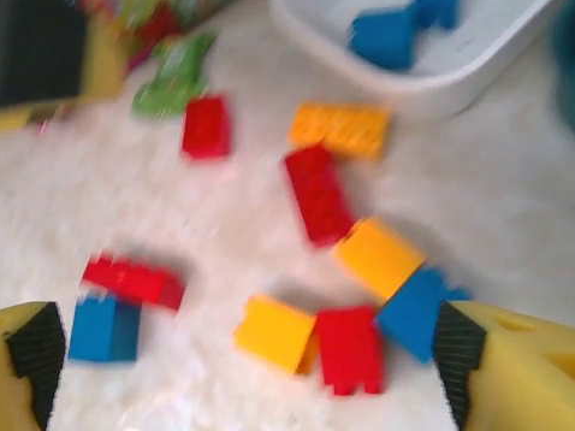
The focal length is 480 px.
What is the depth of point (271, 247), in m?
0.320
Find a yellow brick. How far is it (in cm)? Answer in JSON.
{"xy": [374, 253], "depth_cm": 26.3}
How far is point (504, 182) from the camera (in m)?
0.286
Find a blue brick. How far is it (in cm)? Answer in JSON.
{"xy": [407, 319], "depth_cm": 24.2}
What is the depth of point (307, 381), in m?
0.274
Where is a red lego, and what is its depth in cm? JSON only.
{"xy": [348, 334], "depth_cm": 24.9}
